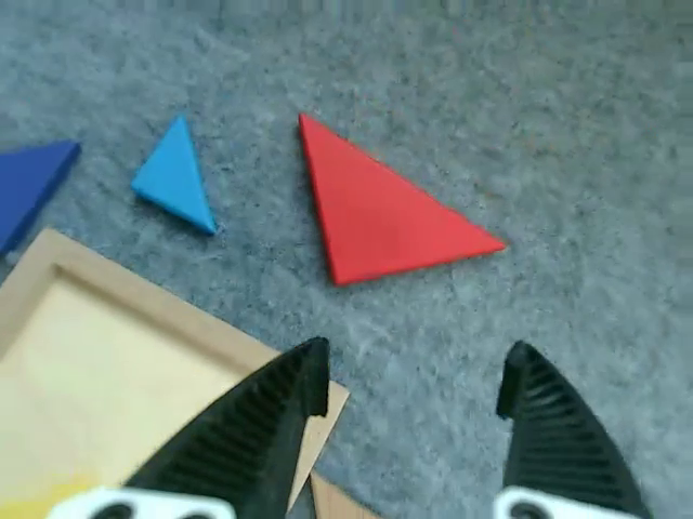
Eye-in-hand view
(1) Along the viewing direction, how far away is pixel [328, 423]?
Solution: around 171mm
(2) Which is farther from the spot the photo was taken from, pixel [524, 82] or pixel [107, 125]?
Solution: pixel [524, 82]
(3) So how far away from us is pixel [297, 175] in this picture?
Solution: around 192mm
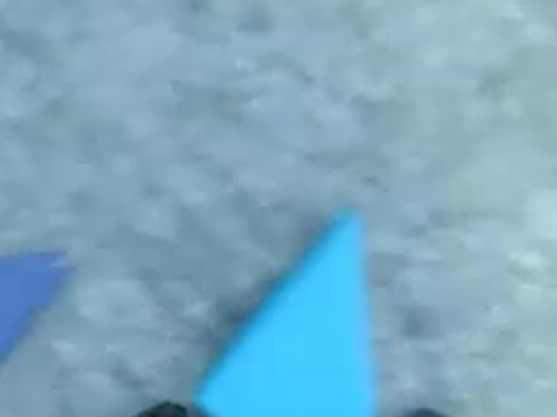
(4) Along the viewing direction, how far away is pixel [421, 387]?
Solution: around 117mm
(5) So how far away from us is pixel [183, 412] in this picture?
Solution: around 112mm
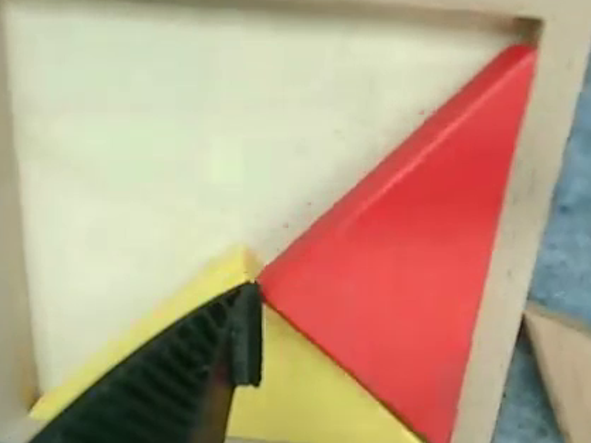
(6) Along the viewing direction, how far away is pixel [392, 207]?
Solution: around 124mm
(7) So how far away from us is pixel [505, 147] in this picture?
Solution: around 121mm
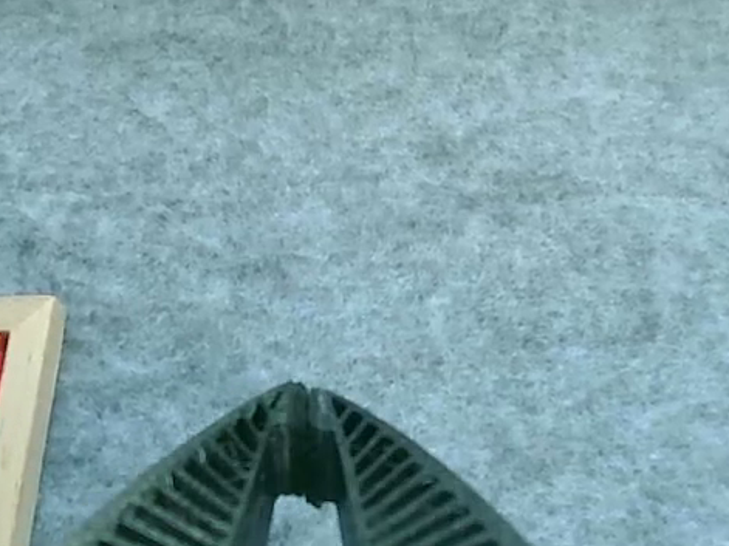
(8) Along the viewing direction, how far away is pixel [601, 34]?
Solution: around 220mm
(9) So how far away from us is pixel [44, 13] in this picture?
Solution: around 225mm
